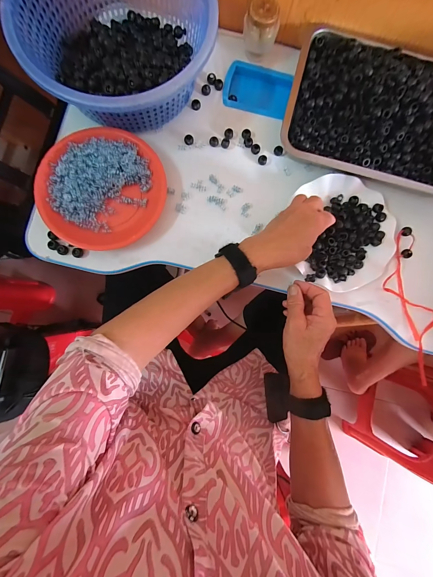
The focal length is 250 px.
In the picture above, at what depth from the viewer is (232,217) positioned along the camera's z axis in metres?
0.421

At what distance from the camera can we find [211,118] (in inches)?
17.26

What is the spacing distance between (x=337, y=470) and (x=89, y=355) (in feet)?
1.160

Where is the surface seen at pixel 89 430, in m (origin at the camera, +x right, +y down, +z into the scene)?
(-0.109, 0.122, 0.217)

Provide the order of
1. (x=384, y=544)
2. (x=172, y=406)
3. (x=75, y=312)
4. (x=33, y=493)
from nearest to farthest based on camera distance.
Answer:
(x=33, y=493), (x=172, y=406), (x=75, y=312), (x=384, y=544)

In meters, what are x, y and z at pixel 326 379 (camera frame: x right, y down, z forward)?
(0.451, 0.374, 1.029)

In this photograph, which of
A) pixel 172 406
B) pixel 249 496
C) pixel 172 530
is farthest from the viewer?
pixel 172 406

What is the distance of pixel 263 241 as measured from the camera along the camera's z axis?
0.316 metres

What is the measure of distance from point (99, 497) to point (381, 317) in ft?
1.458

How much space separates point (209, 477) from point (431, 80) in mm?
653

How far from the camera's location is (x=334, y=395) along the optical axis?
1.026 m

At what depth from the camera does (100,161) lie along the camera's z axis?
0.391m

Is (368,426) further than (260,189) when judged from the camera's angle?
Yes

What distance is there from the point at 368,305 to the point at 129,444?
1.327ft

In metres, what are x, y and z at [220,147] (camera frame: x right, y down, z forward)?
(0.007, -0.243, 0.432)

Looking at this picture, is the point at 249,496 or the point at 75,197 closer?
the point at 249,496

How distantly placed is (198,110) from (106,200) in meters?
0.225

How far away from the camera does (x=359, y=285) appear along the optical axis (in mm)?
401

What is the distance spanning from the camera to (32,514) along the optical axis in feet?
0.532

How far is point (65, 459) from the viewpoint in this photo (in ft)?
0.631

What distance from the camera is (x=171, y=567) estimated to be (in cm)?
18.8

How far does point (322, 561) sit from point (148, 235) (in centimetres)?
47.2

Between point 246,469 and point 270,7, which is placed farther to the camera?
point 270,7
